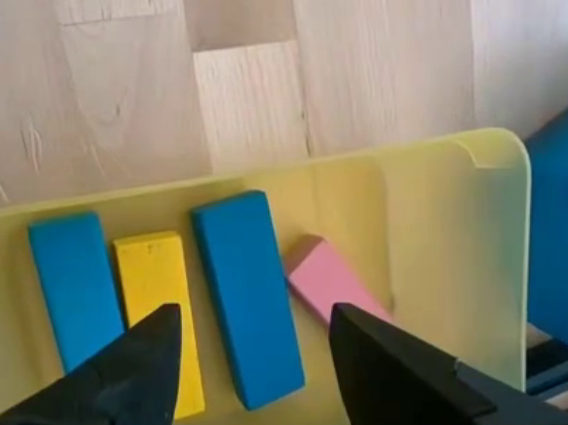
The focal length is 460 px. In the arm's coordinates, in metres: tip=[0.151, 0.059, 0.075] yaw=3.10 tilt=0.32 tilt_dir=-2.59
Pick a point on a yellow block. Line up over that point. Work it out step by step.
Yellow block: at (152, 270)
Going straight down, the gripper lands at: (188, 255)
Error right in the picture: about -0.017 m
Error up in the picture: about -0.002 m
Picture right, in the arm's axes = (cos(yaw), sin(yaw)) = (cos(3.10), sin(3.10)) = (-0.999, 0.042)
Picture up, in the arm's axes = (-sin(yaw), cos(yaw)) = (-0.042, -0.999)
Move = error right * picture right + error up * picture up = -0.017 * (-0.999, 0.042) + (-0.002) * (-0.042, -0.999) = (0.017, 0.001) m
Target = tip + move = (0.151, 0.059) + (0.017, 0.001) = (0.168, 0.060) m
Length of the move = sqrt(0.017^2 + 0.001^2) = 0.017 m
Lined up to begin with (within 0.02 m)? 0.017 < 0.02, so yes
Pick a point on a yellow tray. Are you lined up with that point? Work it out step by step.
Yellow tray: at (431, 237)
Going straight down, the gripper lands at: (188, 255)
Error right in the picture: about 0.126 m
Error up in the picture: about 0.002 m
Picture right, in the arm's axes = (cos(yaw), sin(yaw)) = (cos(3.10), sin(3.10)) = (-0.999, 0.042)
Picture up, in the arm's axes = (-sin(yaw), cos(yaw)) = (-0.042, -0.999)
Move = error right * picture right + error up * picture up = 0.126 * (-0.999, 0.042) + 0.002 * (-0.042, -0.999) = (-0.126, 0.003) m
Target = tip + move = (0.151, 0.059) + (-0.126, 0.003) = (0.025, 0.062) m
Length of the move = sqrt((-0.126)^2 + 0.003^2) = 0.126 m
Lined up (within 0.02 m)? 0.126 >= 0.02, so no
